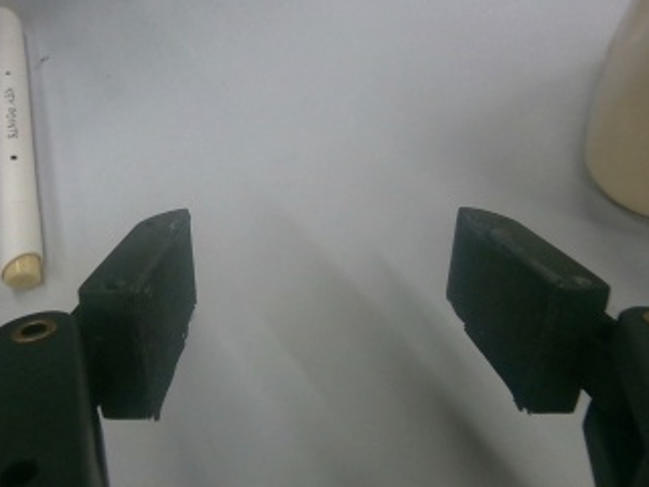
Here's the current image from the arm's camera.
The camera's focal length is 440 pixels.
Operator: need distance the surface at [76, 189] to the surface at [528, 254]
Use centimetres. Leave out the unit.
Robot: 14.8
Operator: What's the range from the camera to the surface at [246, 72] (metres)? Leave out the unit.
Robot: 0.174
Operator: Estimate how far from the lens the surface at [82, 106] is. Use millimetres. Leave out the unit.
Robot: 173
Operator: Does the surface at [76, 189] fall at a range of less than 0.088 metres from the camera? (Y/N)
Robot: N
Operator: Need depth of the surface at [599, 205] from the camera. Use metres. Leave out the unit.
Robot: 0.136
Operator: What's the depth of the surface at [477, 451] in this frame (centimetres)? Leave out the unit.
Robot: 10.8
